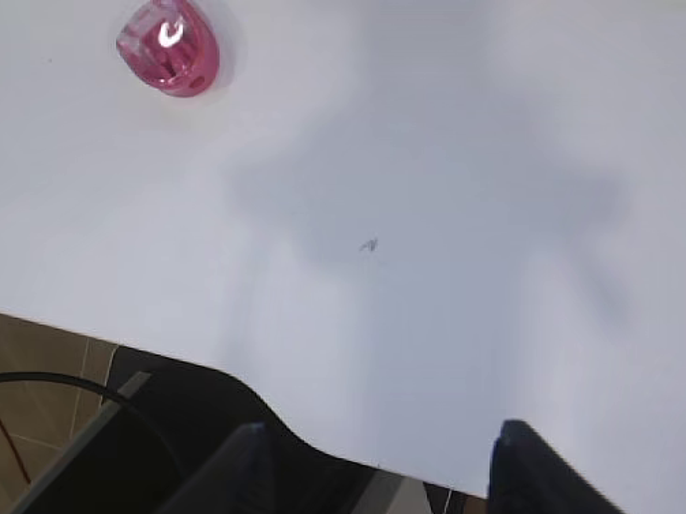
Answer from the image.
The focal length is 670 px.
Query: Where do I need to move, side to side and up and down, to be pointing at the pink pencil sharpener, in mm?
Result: 83 millimetres to the left / 53 millimetres up
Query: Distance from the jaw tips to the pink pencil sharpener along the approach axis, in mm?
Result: Around 207 millimetres
